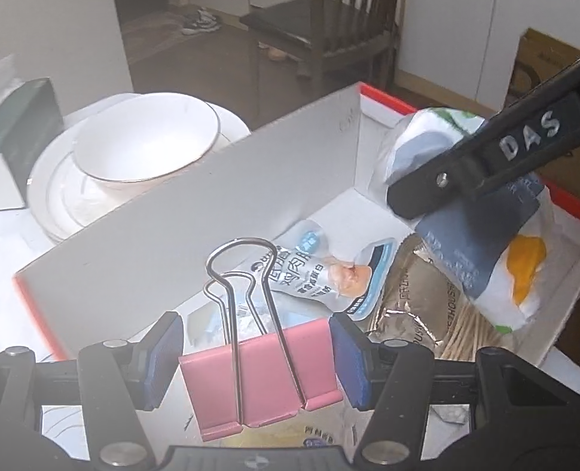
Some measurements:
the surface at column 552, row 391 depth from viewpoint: 76 millimeters
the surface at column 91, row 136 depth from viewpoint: 322 millimeters
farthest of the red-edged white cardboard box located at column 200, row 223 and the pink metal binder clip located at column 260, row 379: the red-edged white cardboard box
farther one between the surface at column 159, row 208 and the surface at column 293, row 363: the surface at column 159, row 208
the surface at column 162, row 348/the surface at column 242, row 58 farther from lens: the surface at column 242, row 58
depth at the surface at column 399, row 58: 1896 millimeters
